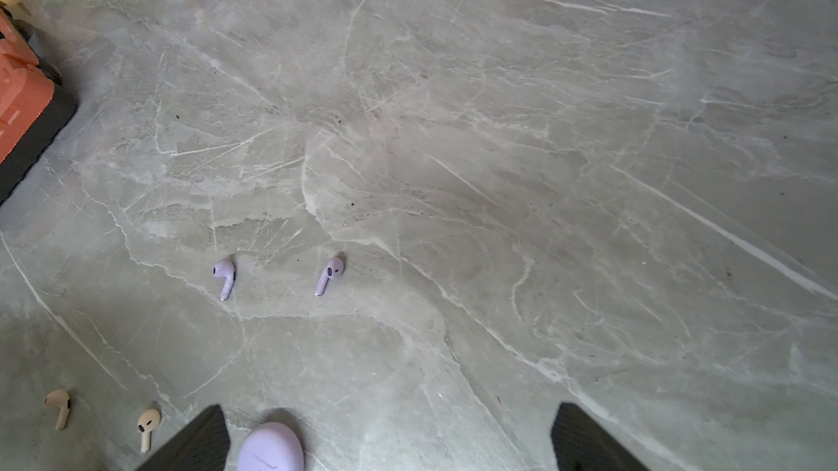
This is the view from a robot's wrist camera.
Input: Based on this wrist cam shot, is the lavender case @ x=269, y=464 left of where the TCP is now?
Output: yep
Input: Operator here: in the gripper camera, should I jog up or down to aim at the lavender case?
Output: down
Input: If the end effector travels 4.6 inches straight along where it's pointed, does it stop short of the lavender case?
Output: nope
